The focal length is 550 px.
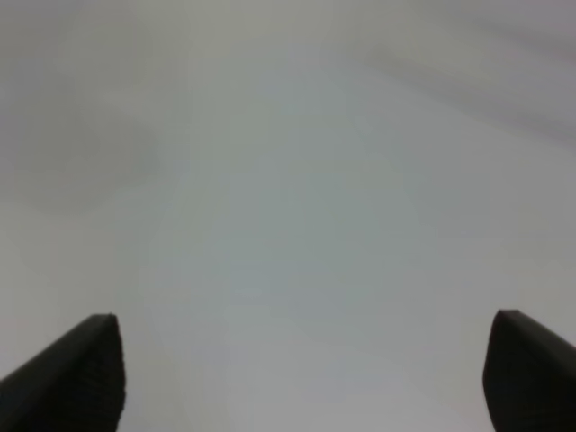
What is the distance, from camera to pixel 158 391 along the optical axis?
23.2cm

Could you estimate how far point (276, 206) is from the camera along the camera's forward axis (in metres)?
0.23

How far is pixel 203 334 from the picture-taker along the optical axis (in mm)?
232

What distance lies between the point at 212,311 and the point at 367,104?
0.359ft

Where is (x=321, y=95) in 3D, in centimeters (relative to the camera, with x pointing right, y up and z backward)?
(1.5, 4.9, -23.1)

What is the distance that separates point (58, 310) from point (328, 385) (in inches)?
4.65

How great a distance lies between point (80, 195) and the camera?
234mm

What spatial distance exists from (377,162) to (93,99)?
0.12 metres

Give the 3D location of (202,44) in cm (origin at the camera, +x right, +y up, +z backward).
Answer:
(-3.5, 7.1, -23.1)

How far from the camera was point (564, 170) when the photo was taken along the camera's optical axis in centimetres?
23.1

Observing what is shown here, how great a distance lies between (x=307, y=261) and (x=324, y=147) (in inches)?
1.94

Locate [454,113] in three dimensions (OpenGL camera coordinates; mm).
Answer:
(70, 42, -231)

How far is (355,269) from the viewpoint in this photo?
9.19 inches

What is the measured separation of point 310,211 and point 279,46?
70 mm

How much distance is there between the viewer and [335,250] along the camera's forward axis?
0.23m

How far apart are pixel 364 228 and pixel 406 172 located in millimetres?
29

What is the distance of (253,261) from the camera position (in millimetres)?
234

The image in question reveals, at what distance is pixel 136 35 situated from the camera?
0.23m
